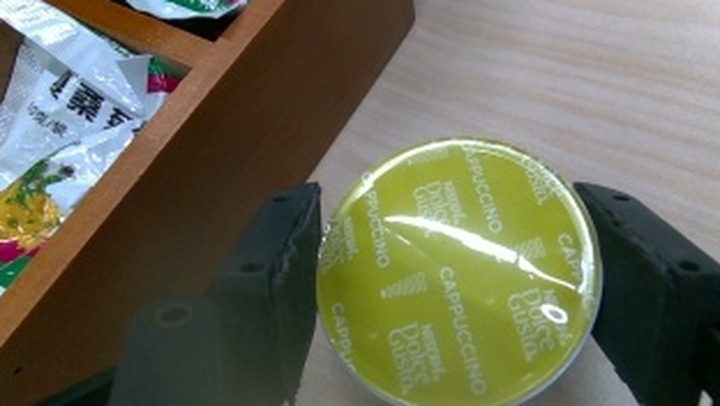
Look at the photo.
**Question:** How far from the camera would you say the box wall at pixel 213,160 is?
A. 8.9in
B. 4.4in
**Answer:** B. 4.4in

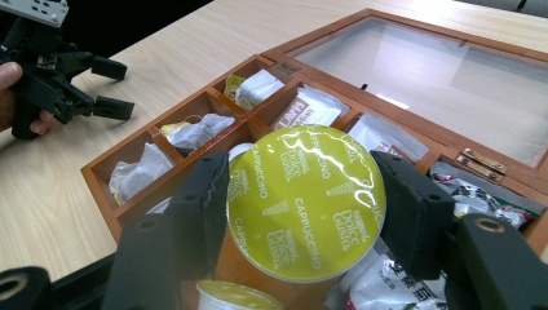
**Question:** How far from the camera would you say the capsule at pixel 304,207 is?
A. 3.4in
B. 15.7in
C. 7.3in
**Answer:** A. 3.4in

